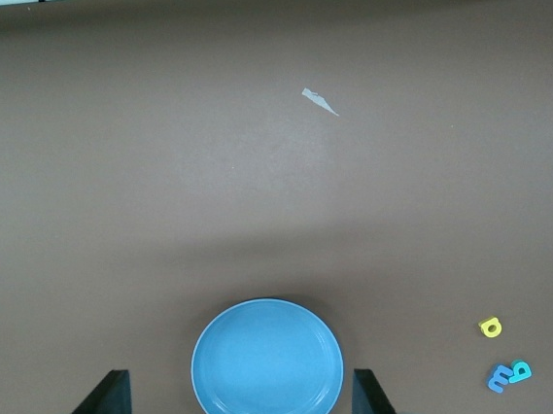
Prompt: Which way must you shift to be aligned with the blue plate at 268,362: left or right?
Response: Right

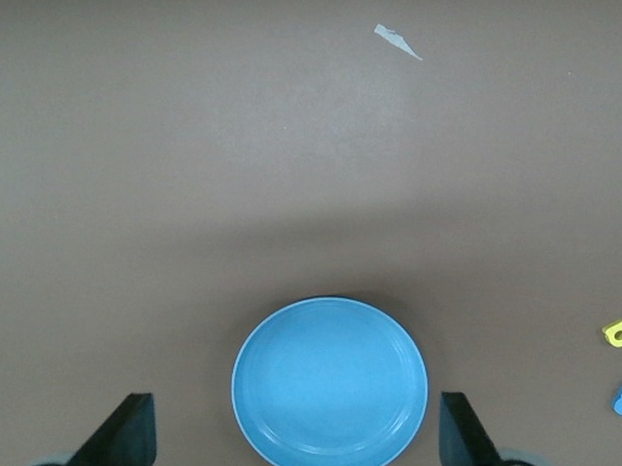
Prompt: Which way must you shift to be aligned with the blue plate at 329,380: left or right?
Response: Right

